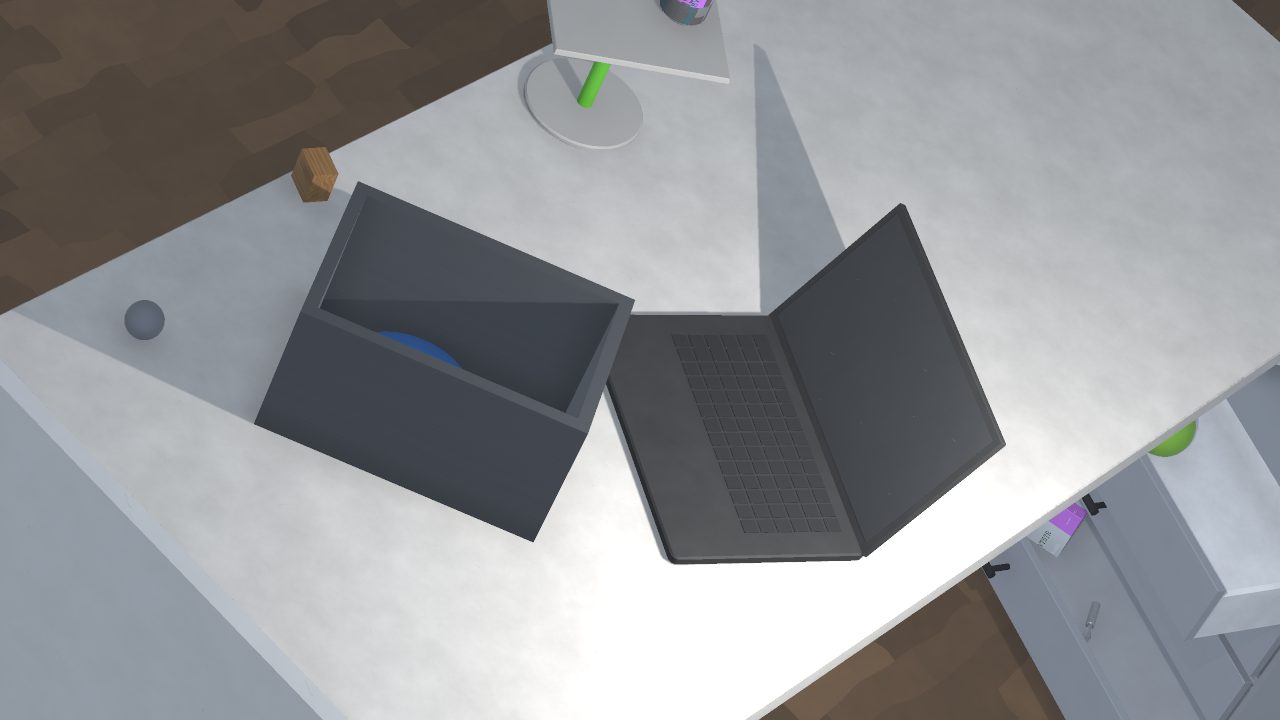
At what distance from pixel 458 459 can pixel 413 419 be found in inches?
2.45

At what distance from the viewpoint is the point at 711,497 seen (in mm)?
4268

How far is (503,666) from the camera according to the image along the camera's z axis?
4.044m

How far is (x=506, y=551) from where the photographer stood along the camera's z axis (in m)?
4.143

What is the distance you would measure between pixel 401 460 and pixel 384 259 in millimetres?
217

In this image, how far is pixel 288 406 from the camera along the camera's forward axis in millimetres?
4115

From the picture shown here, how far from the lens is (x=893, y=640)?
5264 millimetres

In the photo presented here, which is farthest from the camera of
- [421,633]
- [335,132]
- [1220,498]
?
[335,132]

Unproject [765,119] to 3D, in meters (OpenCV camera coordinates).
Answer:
(0.140, -0.269, 4.701)

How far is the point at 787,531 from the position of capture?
427.1 centimetres

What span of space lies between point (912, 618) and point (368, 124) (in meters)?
0.985

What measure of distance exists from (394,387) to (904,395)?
22.19 inches

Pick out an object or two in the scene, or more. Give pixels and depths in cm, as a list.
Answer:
- ball (144, 320): 413.8 cm

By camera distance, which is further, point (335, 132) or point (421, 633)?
point (335, 132)

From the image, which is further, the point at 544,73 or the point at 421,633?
the point at 544,73

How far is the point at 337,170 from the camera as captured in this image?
4.418m

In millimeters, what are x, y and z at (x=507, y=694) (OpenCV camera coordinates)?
(-127, 320, 4022)

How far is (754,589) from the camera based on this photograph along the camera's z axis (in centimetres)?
422.1
